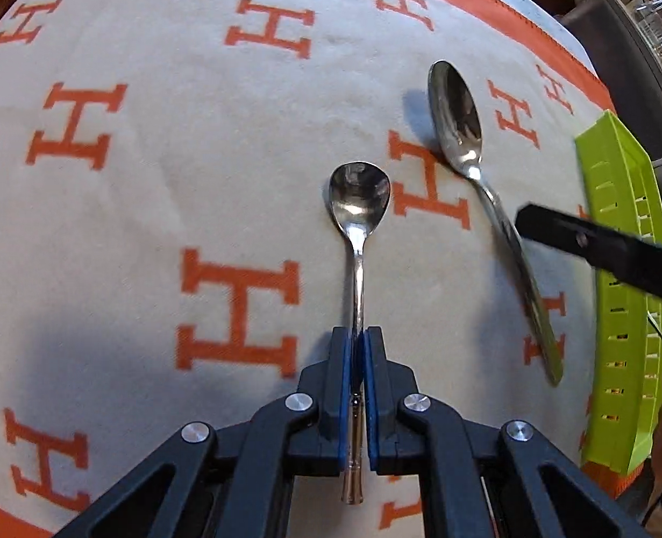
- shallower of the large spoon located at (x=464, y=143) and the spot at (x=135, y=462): The spot at (x=135, y=462).
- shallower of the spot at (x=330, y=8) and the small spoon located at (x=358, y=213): The small spoon located at (x=358, y=213).
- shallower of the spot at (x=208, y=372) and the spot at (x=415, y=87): The spot at (x=208, y=372).
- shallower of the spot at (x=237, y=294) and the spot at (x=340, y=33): The spot at (x=237, y=294).
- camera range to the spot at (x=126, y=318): 0.104 meters.
